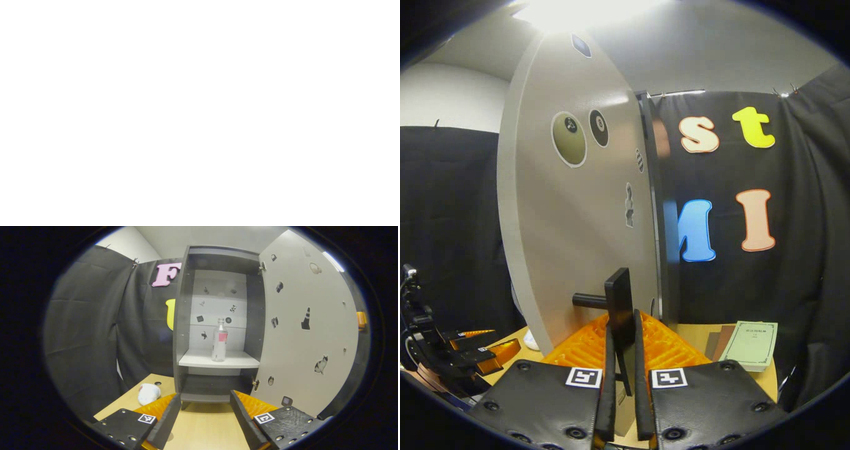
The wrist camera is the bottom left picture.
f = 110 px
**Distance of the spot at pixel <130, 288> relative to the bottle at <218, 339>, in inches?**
Around 41.3 inches.

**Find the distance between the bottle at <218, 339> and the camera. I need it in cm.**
It's 45.2 centimeters away.

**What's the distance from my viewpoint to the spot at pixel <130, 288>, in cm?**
I'd say 84.3 centimeters.

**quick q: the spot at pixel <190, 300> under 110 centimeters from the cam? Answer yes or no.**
Yes.

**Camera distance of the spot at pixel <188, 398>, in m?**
Depth: 0.458 meters.

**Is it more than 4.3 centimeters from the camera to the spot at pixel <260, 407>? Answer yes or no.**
Yes.

